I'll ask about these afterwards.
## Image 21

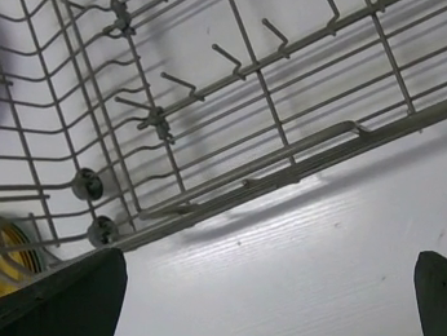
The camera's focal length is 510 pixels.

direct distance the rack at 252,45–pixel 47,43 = 24.2 cm
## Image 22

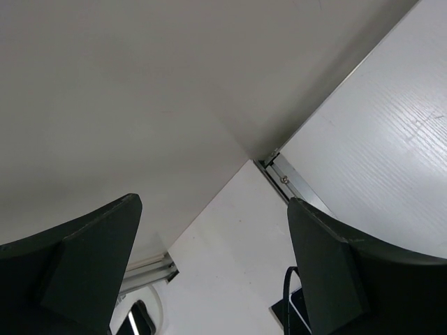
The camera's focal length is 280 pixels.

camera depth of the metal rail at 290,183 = 40.9 cm
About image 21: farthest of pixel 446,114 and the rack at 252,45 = the rack at 252,45
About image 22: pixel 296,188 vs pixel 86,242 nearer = pixel 86,242
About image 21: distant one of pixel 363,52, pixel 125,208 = pixel 125,208
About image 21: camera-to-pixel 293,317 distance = 46.3 cm
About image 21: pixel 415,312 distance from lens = 41.6 cm
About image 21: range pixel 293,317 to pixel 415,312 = 11.1 cm
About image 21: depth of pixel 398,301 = 42.2 cm
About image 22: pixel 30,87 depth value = 17.9 cm
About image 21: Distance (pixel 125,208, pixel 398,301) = 27.8 cm
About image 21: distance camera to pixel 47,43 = 58.4 cm
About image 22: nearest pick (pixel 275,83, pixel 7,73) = pixel 7,73
